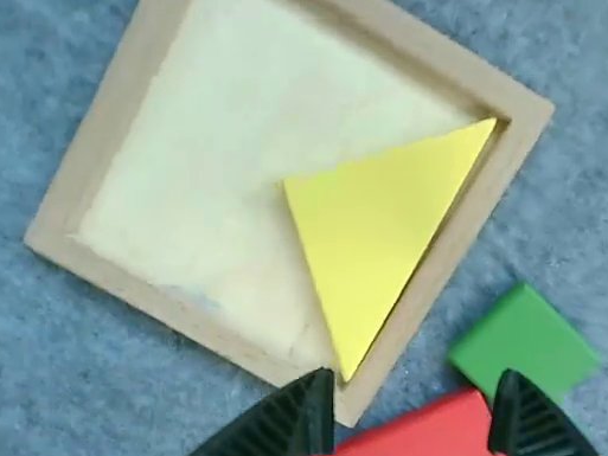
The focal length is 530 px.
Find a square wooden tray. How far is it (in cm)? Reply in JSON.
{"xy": [225, 97], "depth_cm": 16.7}
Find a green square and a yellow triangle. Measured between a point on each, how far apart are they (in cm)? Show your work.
Green square: at (523, 336), depth ≈ 17.2 cm
Yellow triangle: at (370, 213), depth ≈ 16.6 cm
Difference across the image ≈ 6.3 cm
Depth difference = 17.2 − 16.6 = 0.6 cm
Total distance = √(difference across the image² + depth difference²) = √(6.3² + 0.6²) = 6.3 cm
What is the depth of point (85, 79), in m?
0.17
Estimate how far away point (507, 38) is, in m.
0.17
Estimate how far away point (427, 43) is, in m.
0.16
